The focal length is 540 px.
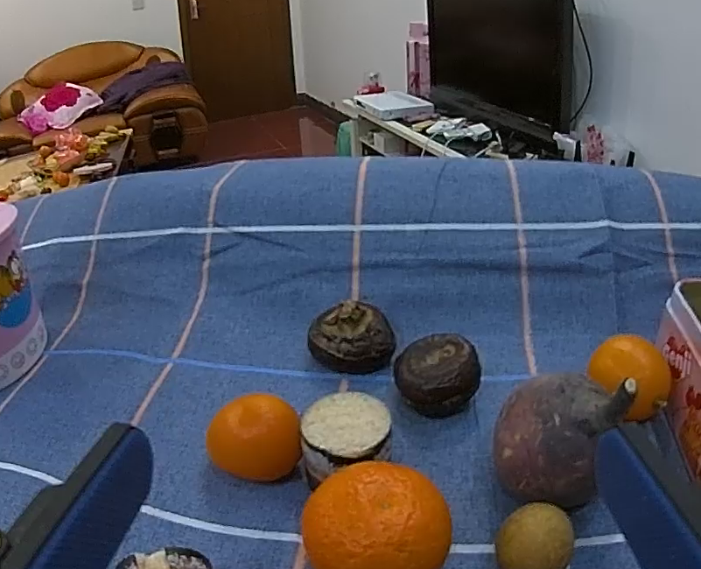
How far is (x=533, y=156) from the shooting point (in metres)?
1.409

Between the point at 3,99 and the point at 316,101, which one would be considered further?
the point at 316,101

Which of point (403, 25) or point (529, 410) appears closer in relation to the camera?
point (529, 410)

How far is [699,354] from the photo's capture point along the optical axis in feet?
0.591

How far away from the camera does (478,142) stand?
5.263ft

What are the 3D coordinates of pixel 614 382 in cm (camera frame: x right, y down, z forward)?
(11.0, 4.2, 20.2)

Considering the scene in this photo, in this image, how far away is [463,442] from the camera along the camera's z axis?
210 mm

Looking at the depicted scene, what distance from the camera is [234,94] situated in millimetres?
4095

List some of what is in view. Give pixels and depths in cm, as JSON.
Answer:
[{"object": "purple-brown passion fruit", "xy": [542, 453], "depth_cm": 16.0}, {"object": "blue checked tablecloth", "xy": [476, 238], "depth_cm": 28.4}]

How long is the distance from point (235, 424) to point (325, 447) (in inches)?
1.46

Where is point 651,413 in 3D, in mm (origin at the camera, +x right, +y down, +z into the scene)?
(127, 55, 197)

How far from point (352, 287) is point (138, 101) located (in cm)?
313.9

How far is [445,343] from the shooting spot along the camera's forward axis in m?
0.231

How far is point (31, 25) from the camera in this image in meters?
3.180

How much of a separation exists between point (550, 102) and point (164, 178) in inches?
54.57

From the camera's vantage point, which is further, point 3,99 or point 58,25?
point 58,25

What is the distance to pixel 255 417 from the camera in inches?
7.60

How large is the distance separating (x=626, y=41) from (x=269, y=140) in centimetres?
267.1
